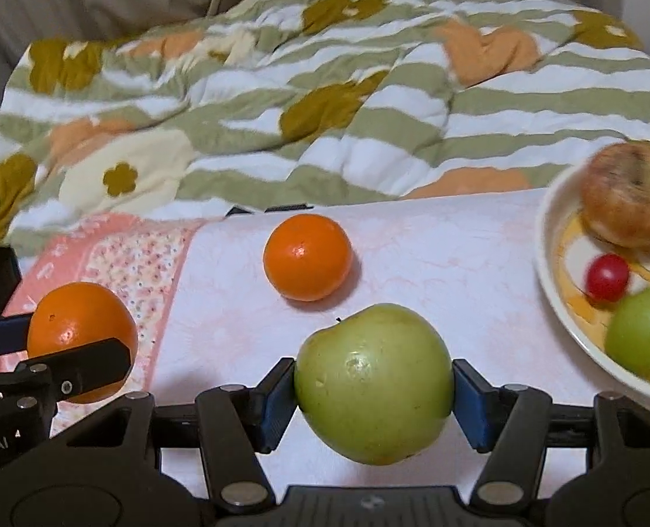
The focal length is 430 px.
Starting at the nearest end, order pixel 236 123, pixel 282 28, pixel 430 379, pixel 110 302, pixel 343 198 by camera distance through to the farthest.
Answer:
1. pixel 430 379
2. pixel 110 302
3. pixel 343 198
4. pixel 236 123
5. pixel 282 28

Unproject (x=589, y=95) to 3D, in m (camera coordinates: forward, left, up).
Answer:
(0.629, -0.458, 0.301)

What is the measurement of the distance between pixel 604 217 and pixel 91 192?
757mm

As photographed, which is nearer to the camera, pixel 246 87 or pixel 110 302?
pixel 110 302

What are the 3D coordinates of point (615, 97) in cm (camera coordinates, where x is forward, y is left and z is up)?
(60.9, -50.6, 29.9)

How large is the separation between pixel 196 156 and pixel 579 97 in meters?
0.674

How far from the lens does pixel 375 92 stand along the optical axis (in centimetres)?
67.8

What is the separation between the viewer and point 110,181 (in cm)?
69.9

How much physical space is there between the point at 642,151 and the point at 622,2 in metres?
1.156

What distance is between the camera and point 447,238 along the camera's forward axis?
0.981ft

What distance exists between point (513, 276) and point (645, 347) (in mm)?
104

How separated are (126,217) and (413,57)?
21.51 inches

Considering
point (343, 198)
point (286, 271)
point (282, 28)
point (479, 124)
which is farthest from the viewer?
point (282, 28)

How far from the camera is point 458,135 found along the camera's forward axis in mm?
648

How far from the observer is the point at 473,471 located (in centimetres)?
20.5

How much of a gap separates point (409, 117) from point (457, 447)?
0.514m

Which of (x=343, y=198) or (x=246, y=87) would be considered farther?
(x=246, y=87)

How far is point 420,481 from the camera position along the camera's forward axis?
8.23 inches

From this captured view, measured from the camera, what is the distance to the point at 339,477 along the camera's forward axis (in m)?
0.219

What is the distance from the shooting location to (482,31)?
0.810 m

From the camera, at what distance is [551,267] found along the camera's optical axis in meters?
0.243

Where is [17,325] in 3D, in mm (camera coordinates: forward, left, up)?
(175, 153, -30)

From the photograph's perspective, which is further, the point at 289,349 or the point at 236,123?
the point at 236,123
